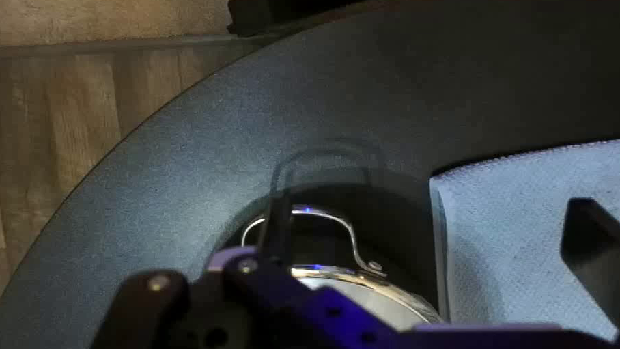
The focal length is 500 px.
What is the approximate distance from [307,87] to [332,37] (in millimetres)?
45

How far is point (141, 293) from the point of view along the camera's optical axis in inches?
4.19

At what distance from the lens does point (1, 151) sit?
1.278 metres

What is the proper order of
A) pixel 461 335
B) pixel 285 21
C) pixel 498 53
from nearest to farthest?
pixel 461 335
pixel 498 53
pixel 285 21

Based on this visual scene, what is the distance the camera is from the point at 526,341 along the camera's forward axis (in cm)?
9.3

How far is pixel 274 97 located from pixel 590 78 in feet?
0.857

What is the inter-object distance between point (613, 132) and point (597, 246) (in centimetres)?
32.4

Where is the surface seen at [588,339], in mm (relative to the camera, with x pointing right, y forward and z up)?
(54, 94, -32)

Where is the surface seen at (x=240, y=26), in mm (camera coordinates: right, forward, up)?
(-146, 1072, 314)

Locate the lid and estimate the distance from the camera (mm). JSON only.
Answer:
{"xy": [379, 300], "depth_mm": 328}

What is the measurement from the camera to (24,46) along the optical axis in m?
1.239

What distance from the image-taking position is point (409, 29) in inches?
15.87

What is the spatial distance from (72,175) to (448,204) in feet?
3.671

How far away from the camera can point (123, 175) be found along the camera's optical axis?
43.7cm

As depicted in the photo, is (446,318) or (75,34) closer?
(446,318)

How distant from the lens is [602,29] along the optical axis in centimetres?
39.5

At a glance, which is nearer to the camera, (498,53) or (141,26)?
(498,53)

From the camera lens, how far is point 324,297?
0.322ft
